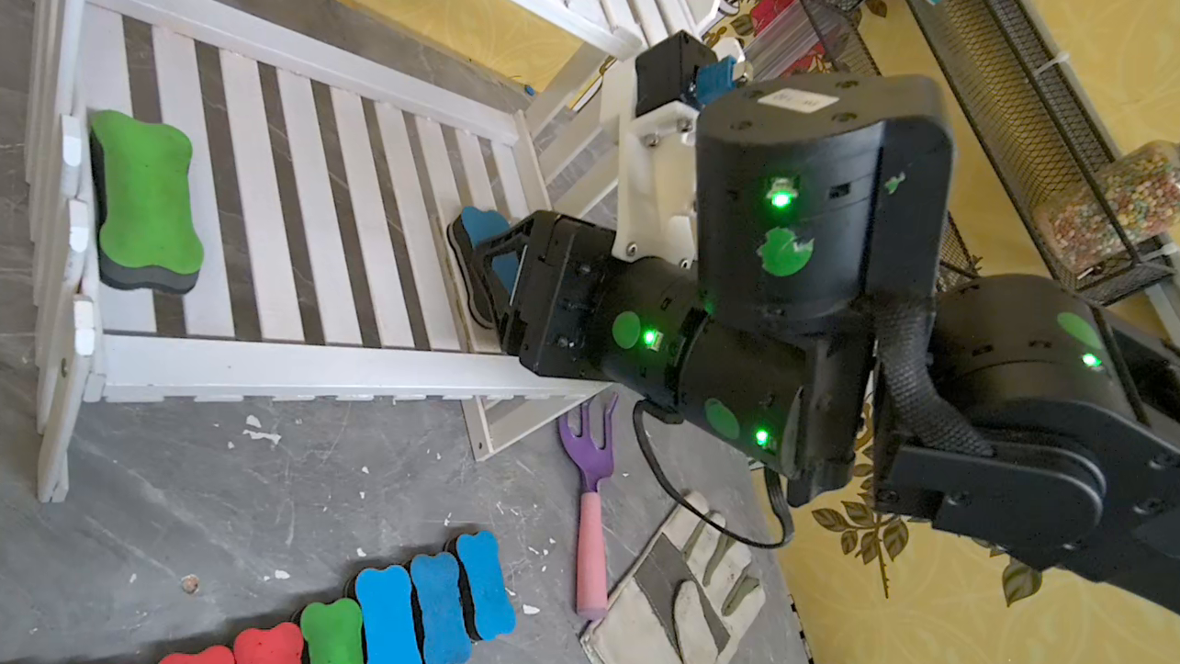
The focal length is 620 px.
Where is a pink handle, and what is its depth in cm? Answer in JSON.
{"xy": [590, 542], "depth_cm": 53.4}
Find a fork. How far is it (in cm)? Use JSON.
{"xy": [590, 454], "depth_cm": 58.8}
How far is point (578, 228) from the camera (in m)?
0.27
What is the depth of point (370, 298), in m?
0.35
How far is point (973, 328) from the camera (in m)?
0.20
